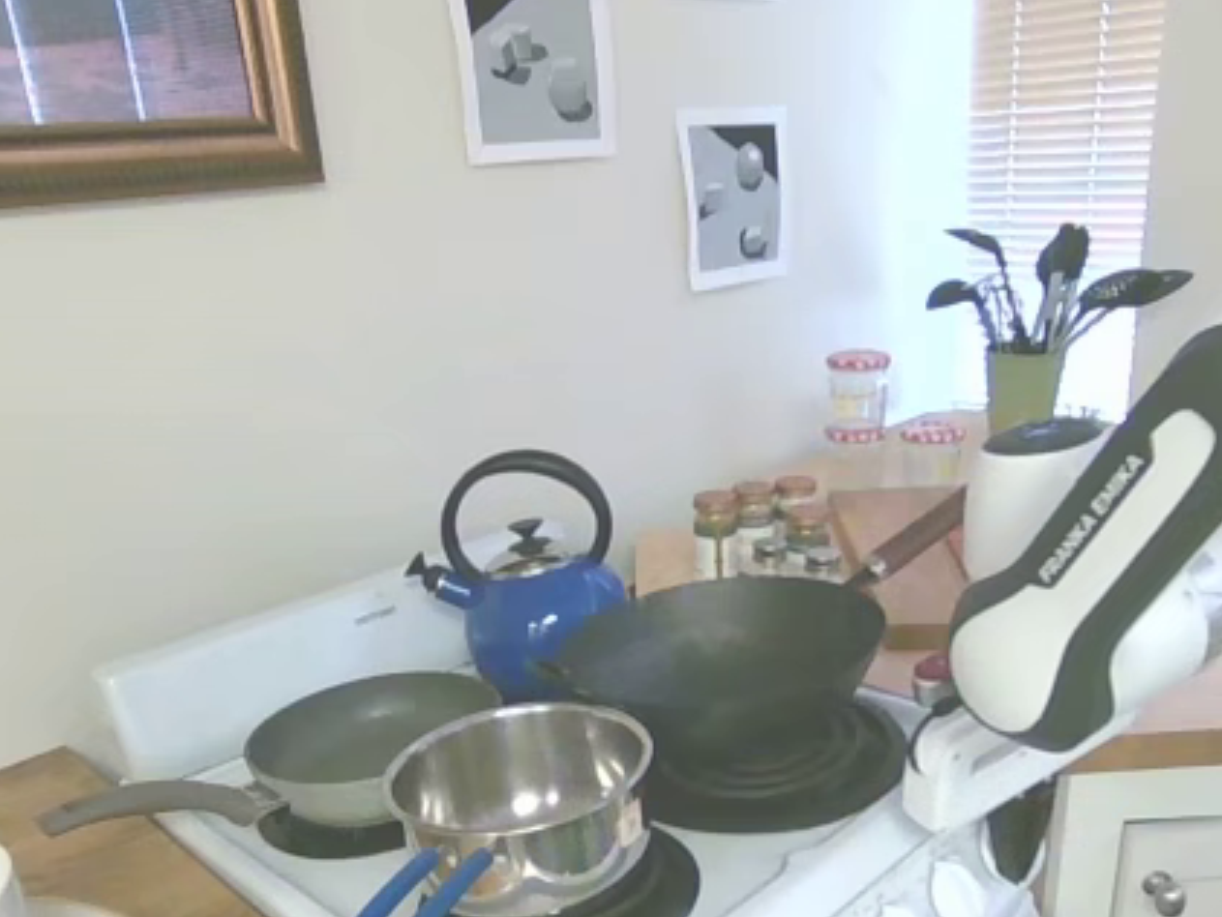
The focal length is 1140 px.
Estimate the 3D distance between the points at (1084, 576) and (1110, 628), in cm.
2.8
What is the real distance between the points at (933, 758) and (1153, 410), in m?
0.298
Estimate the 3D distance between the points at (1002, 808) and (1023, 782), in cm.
3.5
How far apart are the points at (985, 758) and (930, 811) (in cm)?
5.1
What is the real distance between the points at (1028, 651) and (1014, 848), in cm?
29.6
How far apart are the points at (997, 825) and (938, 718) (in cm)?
14.7
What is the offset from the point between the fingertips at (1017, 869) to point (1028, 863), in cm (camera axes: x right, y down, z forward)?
0.4, -0.7, -1.3
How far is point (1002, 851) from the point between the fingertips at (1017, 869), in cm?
2.5
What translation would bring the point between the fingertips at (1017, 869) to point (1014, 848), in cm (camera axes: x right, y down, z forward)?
-1.2, -2.1, -3.0
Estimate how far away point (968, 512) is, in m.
0.702
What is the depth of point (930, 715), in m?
0.721
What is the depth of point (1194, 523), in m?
0.490
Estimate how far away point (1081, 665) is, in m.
0.557
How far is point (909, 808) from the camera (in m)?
0.758
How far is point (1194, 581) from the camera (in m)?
0.597
